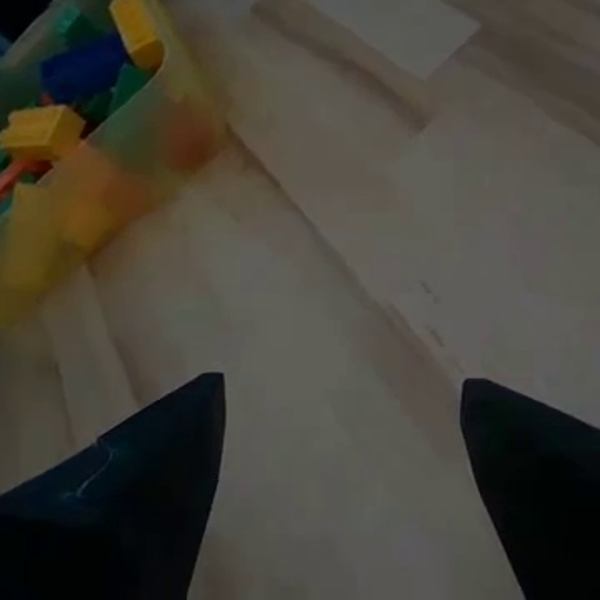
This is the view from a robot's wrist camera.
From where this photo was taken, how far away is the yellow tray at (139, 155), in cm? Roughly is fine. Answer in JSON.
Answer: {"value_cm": 33}
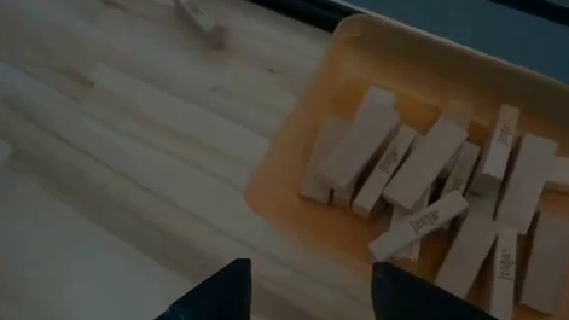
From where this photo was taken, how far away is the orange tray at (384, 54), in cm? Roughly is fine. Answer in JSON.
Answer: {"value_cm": 34}
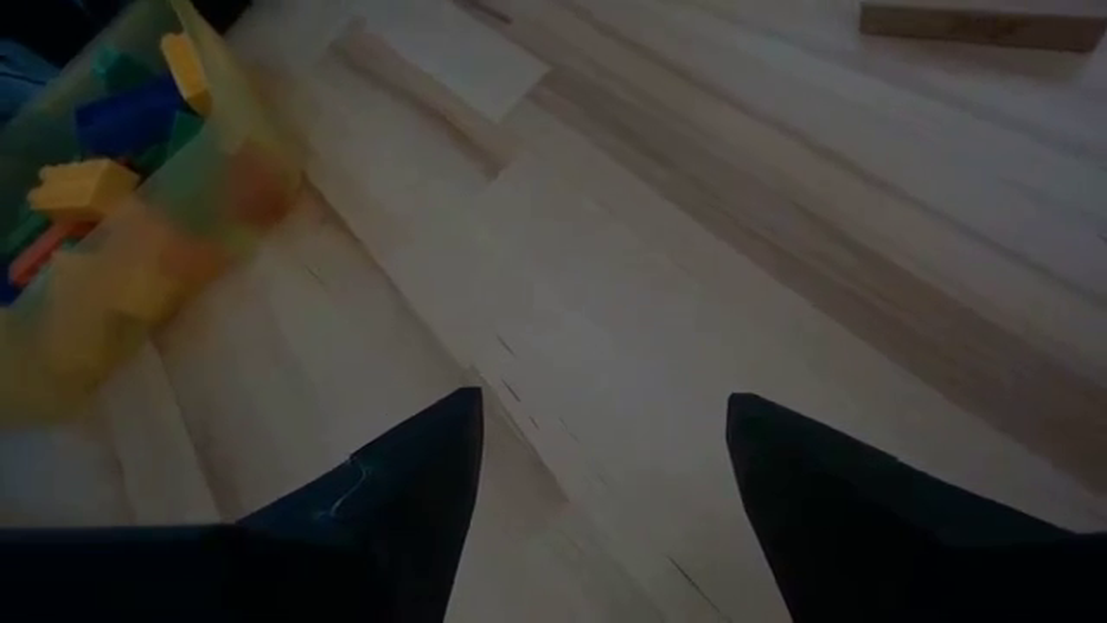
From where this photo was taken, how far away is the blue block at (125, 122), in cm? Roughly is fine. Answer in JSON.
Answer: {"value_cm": 34}
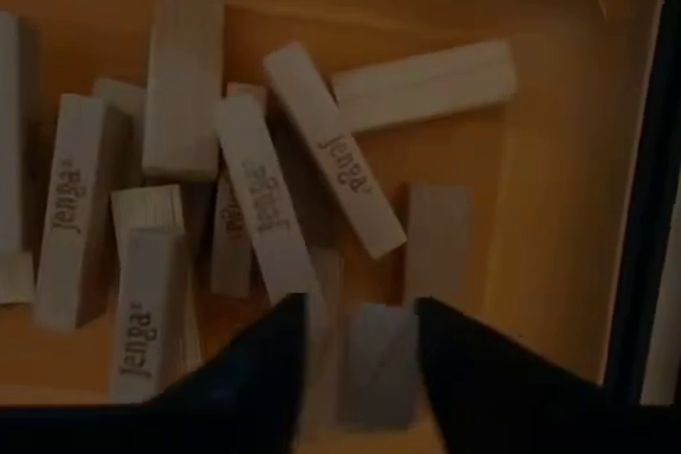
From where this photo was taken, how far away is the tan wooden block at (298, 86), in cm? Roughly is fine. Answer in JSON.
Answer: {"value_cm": 15}
